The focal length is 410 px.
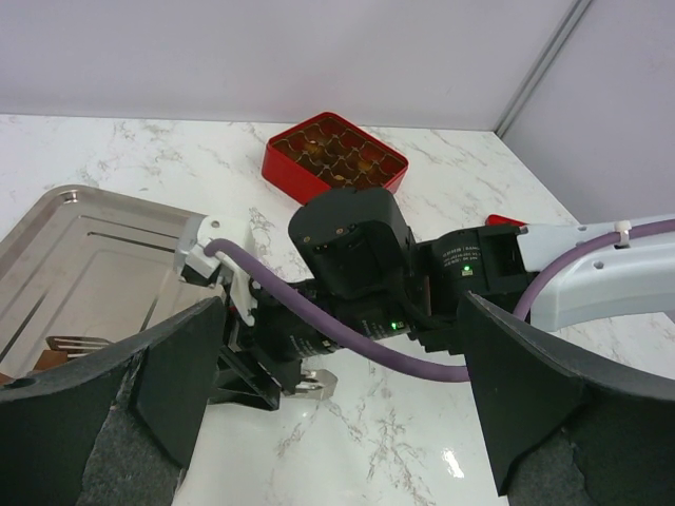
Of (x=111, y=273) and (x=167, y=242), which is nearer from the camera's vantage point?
(x=111, y=273)

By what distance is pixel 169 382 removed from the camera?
103mm

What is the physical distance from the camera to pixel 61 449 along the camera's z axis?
6.4cm

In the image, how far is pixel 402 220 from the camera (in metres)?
0.28

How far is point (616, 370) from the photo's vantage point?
0.08 metres

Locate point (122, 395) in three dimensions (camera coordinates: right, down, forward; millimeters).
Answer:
(-44, 28, 82)

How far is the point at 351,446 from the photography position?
423 mm

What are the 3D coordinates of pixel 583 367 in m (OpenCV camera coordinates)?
(0.048, 0.023, 0.082)

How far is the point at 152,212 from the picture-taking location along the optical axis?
543 millimetres

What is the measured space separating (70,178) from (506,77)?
2.918 ft

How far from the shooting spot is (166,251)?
1.683 feet

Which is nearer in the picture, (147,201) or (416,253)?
(416,253)

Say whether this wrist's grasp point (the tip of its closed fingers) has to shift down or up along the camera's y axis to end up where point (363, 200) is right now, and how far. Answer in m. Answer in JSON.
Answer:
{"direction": "up", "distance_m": 0.052}

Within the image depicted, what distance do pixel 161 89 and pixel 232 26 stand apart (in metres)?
0.15

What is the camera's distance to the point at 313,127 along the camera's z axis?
27.92 inches

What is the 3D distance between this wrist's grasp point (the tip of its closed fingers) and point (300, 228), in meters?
0.12

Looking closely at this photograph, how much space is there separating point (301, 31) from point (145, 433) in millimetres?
719

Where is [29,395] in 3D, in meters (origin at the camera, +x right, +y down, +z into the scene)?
(-0.050, 0.023, 0.065)

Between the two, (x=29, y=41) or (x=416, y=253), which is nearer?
(x=416, y=253)

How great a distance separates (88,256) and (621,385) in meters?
0.54

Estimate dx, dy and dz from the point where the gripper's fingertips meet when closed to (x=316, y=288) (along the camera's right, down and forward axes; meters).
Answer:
(-0.018, 0.006, 0.154)

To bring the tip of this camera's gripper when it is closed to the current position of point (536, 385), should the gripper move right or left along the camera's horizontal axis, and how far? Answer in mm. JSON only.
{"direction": "right", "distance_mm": 44}

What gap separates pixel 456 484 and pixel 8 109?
0.78m

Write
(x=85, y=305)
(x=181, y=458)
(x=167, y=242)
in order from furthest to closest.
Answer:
(x=167, y=242), (x=85, y=305), (x=181, y=458)

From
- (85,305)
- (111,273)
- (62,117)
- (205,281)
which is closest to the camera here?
(205,281)

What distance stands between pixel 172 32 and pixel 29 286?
41.1cm

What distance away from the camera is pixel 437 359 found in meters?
0.52
